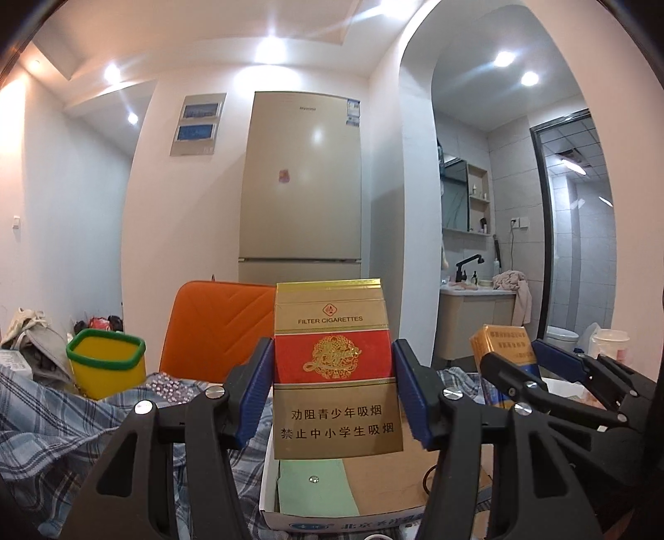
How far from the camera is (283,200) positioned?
1003 millimetres

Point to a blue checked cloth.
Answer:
(54, 423)

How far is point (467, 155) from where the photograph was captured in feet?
5.904

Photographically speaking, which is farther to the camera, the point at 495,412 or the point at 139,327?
the point at 139,327

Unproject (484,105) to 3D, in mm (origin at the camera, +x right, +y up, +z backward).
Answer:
(1279, 1425, -1467)

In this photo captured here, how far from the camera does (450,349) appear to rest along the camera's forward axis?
4.395 feet

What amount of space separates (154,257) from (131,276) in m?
0.227

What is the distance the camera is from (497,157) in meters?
1.771

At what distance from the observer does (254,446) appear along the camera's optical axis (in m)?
0.248

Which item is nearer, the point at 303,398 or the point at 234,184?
the point at 303,398

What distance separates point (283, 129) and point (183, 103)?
1.055 meters

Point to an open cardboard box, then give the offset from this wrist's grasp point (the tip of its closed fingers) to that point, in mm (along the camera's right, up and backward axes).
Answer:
(374, 478), offset (46, -176, -73)

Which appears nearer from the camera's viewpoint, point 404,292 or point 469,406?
point 469,406

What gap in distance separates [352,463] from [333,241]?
90.8 cm

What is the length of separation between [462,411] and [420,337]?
131.7cm

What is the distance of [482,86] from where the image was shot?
1.252 m

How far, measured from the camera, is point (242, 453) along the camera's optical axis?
0.763 ft

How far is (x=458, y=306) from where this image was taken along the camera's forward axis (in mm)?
1309

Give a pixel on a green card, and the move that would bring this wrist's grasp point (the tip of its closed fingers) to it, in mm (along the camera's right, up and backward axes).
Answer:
(315,485), offset (-14, -170, -58)

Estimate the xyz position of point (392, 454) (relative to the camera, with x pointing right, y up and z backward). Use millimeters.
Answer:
(72, -207, -240)
